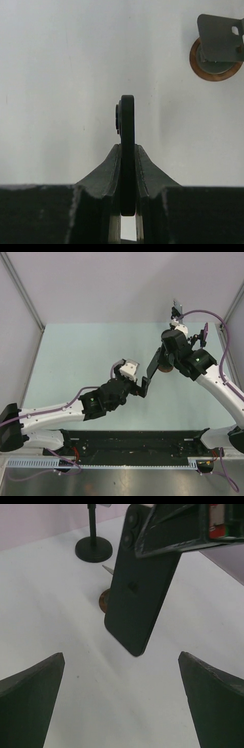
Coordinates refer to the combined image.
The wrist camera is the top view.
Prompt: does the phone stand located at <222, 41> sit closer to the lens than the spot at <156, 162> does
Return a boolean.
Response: true

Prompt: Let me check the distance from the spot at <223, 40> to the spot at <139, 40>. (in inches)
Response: 7.0in

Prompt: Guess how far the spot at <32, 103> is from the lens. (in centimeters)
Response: 52.0cm

